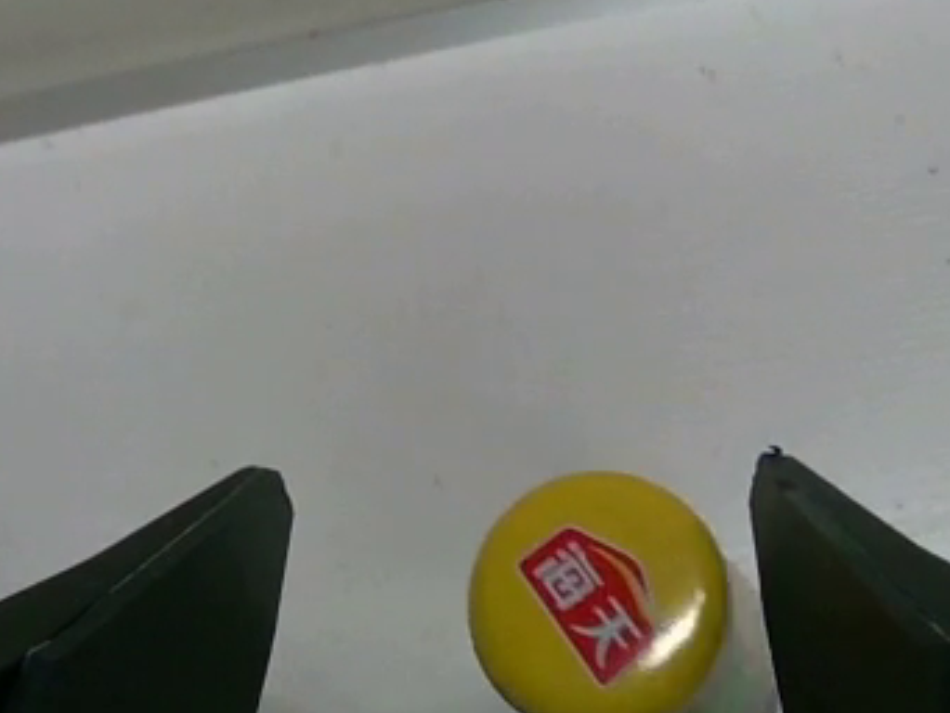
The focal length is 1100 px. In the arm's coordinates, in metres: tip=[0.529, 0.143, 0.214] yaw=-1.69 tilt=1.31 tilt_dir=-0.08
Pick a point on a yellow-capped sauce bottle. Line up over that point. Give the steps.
Yellow-capped sauce bottle: at (603, 602)
Going straight down, the gripper lands at: (516, 489)
Error right in the picture ≈ 0.012 m
Error up in the picture ≈ -0.017 m
Picture right, in the arm's axes = (cos(yaw), sin(yaw)) = (cos(-1.69), sin(-1.69)) = (-0.119, -0.993)
Picture up, in the arm's axes = (-sin(yaw), cos(yaw)) = (0.993, -0.119)
Move = error right · picture right + error up · picture up = 0.012 · (-0.119, -0.993) + (-0.017) · (0.993, -0.119) = (-0.018, -0.010) m
Target = tip + move = (0.529, 0.143) + (-0.018, -0.010) = (0.511, 0.133) m
Length of the move = √((-0.018)² + (-0.010)²) = 0.021 m
Already lined up (within 0.02 m)? 0.021 ≥ 0.02, so no
